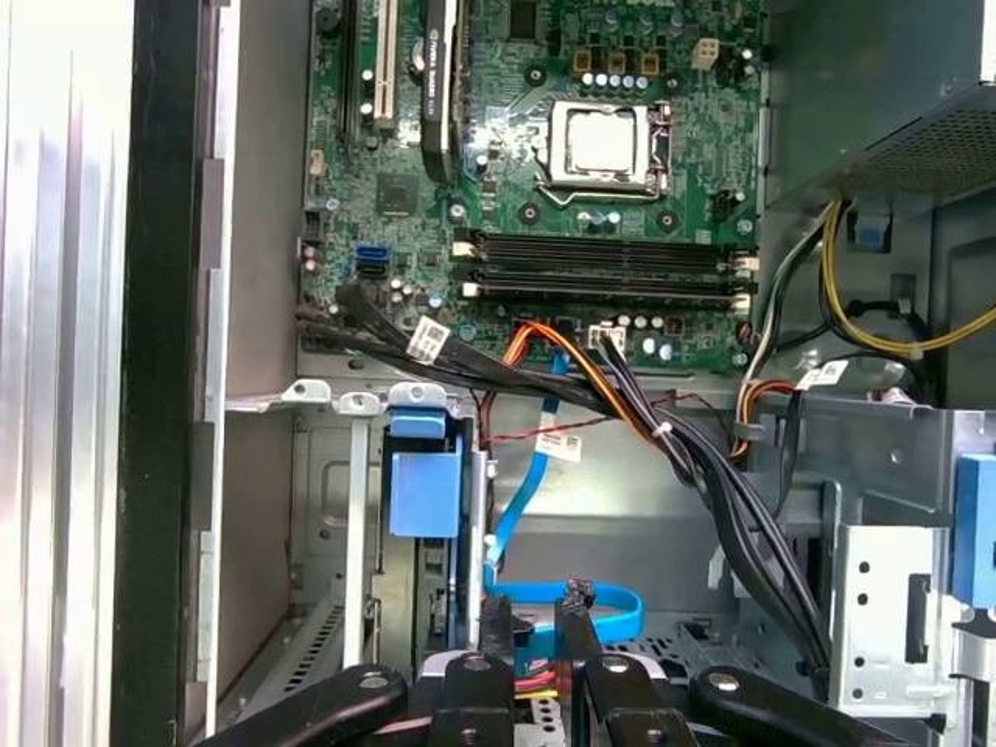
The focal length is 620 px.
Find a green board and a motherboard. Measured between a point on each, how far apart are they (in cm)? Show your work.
Green board: pixel (371, 193), depth ≈ 32.6 cm
Motherboard: pixel (523, 159), depth ≈ 32.9 cm
Gap in the image plane ≈ 8.3 cm
Depth gap = 32.9 − 32.6 = 0.3 cm
Distance = √(gap in the image plane² + depth gap²) = √(8.3² + 0.3²) = 8.3 cm
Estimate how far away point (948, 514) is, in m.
0.19
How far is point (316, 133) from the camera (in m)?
0.32
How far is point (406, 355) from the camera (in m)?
0.27
